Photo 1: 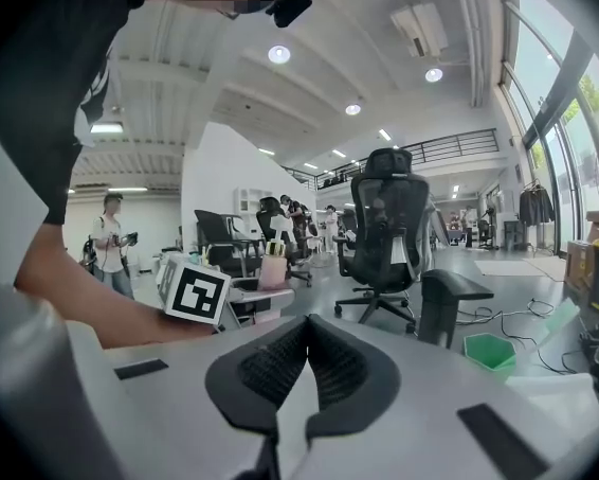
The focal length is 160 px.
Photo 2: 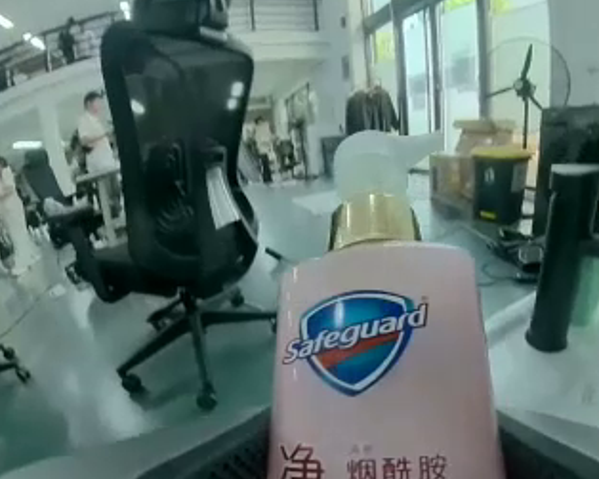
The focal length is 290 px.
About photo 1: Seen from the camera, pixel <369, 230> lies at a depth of 91.9 centimeters.
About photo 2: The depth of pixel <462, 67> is 324.3 centimeters.
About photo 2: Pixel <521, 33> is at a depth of 222.0 centimeters.
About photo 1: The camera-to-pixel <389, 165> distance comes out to 84.5 centimeters.
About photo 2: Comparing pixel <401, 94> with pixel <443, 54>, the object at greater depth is pixel <401, 94>.
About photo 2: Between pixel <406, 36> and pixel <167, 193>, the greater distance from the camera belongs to pixel <406, 36>.
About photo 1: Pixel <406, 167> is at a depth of 81.8 centimeters.
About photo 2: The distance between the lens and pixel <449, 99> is 364.8 centimeters.
